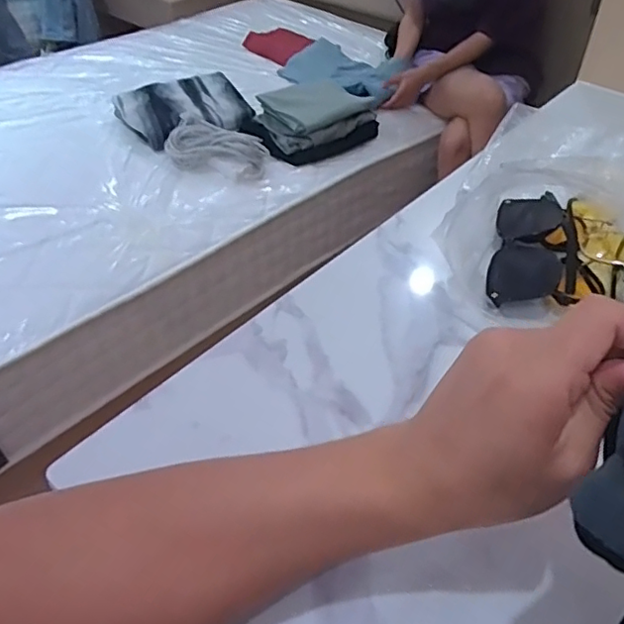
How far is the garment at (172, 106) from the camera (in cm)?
150.7
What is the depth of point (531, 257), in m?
0.473
